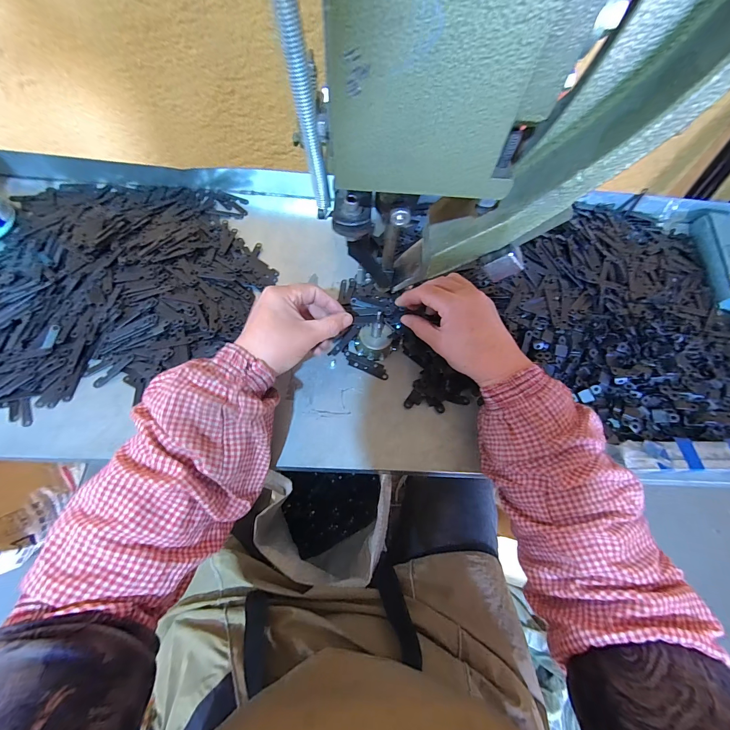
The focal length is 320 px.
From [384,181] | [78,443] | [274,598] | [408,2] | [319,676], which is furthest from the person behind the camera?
[274,598]

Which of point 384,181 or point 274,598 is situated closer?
point 384,181

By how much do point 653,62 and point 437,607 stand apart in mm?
544

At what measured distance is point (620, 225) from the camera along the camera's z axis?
47.0 centimetres

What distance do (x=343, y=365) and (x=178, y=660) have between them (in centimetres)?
43.2

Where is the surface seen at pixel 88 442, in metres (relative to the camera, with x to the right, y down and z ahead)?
(-0.288, 0.080, 0.335)

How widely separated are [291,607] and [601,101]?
0.543m

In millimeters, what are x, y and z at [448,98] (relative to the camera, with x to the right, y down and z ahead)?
(35, -110, 134)

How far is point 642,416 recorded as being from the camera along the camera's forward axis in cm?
36.0

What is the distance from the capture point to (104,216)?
42.3 cm

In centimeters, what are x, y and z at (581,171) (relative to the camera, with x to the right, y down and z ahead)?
(10.7, -9.6, 16.0)

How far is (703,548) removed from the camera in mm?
1148

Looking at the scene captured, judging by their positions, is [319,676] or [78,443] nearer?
[319,676]

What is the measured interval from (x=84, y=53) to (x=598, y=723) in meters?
1.668

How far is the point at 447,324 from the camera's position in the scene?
1.028 ft

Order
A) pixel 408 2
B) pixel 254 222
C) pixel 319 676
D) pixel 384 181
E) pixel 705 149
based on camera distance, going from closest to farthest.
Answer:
pixel 408 2
pixel 384 181
pixel 319 676
pixel 254 222
pixel 705 149

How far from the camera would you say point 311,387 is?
1.212 feet

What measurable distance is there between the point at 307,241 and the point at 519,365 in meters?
0.334

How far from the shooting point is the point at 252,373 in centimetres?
28.0

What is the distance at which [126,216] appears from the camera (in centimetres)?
43.1

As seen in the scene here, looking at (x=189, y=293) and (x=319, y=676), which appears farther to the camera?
(x=189, y=293)

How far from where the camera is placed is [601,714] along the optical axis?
21.8 centimetres

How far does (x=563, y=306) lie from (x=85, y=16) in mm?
1373
